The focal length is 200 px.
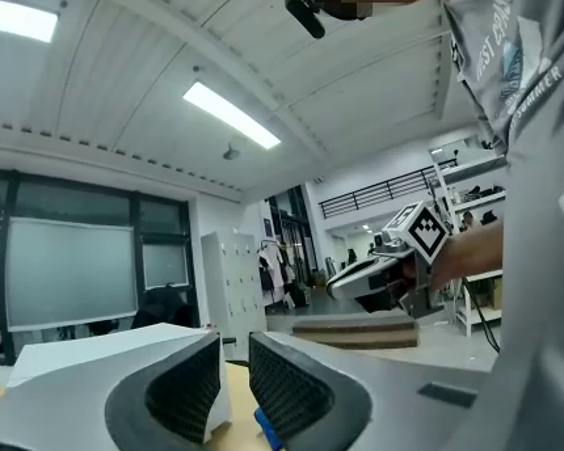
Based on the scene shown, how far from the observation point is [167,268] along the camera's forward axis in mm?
2663

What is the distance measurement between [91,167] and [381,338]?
4.239 meters

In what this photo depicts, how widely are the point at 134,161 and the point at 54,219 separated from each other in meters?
1.335

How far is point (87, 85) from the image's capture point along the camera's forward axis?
1.016 m

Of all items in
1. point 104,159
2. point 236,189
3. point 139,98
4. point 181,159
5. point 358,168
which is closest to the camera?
point 139,98

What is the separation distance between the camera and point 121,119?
1547 mm

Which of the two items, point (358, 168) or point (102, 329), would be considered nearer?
point (102, 329)

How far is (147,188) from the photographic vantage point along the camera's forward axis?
2500 millimetres

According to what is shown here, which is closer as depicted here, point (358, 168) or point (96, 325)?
point (96, 325)

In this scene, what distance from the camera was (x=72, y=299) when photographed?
1406 millimetres

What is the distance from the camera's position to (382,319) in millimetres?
2678

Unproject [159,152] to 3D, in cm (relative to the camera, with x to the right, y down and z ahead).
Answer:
(-161.6, -103.2, 227.5)

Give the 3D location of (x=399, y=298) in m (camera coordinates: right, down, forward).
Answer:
(0.186, 0.108, 0.288)

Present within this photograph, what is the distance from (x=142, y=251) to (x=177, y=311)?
162.2 centimetres

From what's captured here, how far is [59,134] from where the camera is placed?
4.105 ft

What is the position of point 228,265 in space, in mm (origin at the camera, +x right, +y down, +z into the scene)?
(-778, 601, 2834)

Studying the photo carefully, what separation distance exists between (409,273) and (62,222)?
3.052 meters

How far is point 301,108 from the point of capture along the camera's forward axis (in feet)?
7.280

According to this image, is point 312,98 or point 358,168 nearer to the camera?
point 312,98

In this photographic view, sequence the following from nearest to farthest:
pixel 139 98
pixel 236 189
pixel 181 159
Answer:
pixel 139 98 → pixel 181 159 → pixel 236 189

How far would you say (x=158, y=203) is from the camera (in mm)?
2867

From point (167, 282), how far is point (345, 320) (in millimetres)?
2818

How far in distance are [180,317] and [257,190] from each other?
3132 millimetres
